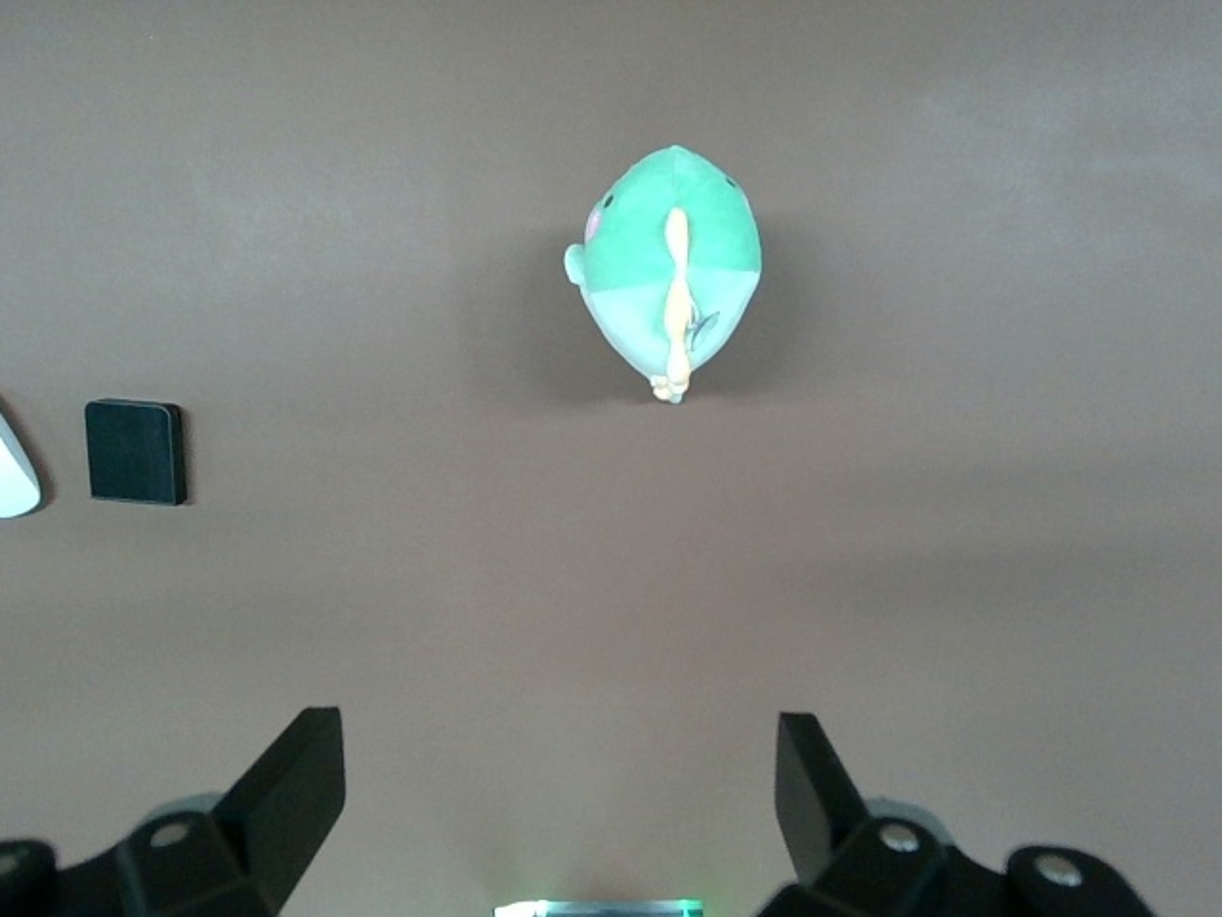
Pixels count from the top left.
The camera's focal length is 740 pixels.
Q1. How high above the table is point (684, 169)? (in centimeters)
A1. 16.4

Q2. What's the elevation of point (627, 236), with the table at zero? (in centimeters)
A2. 16.9

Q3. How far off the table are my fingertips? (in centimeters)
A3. 44.2

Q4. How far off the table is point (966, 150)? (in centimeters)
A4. 0.0

